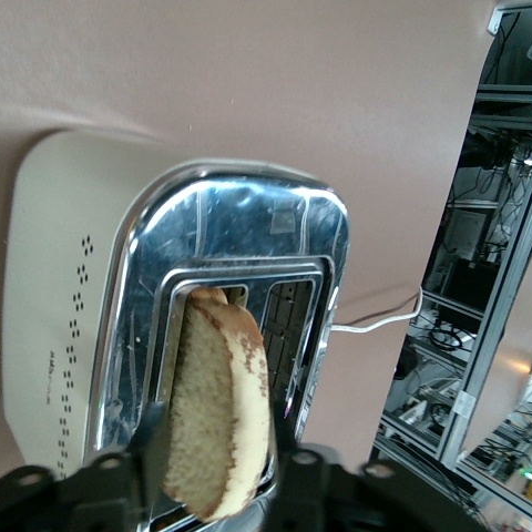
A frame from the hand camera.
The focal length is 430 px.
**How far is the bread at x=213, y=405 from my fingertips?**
0.7 inches

